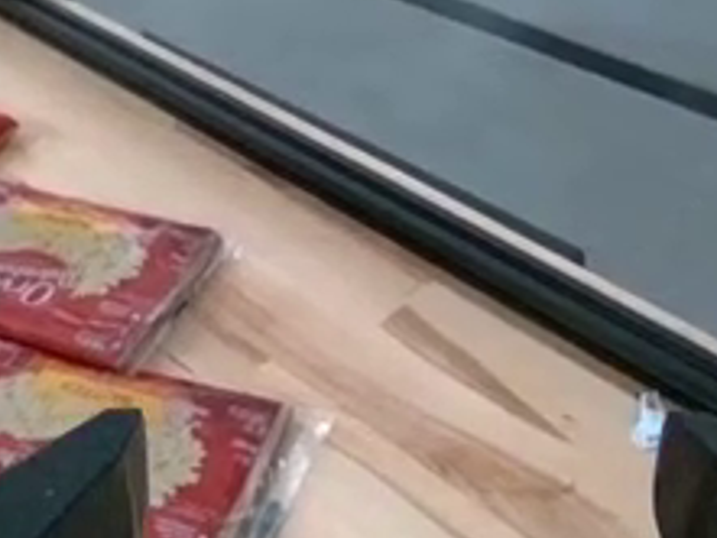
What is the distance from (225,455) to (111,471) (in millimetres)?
364

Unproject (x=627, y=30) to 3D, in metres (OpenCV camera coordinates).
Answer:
(0.589, -0.525, 2.370)

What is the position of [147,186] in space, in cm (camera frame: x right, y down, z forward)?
(-12.3, -4.8, 61.0)

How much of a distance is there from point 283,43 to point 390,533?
6.708ft

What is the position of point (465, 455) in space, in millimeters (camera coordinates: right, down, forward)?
(46, 82, 466)

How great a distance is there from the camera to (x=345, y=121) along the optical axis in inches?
84.80

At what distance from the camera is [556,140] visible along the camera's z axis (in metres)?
2.083

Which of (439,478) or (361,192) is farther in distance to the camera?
(361,192)

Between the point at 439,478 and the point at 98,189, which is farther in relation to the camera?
the point at 98,189

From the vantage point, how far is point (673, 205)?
76.20 inches

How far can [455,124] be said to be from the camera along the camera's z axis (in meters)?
2.130

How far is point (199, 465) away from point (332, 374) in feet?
0.286

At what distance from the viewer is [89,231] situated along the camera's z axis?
1.828 ft

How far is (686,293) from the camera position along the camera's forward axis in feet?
5.824

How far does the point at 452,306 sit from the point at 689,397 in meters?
0.119

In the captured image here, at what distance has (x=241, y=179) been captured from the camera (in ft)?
2.005

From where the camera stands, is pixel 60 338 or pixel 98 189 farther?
pixel 98 189

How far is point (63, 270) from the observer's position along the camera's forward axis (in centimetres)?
53.5

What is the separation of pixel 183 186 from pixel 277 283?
0.101m

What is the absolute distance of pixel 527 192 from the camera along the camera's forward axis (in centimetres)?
197.1
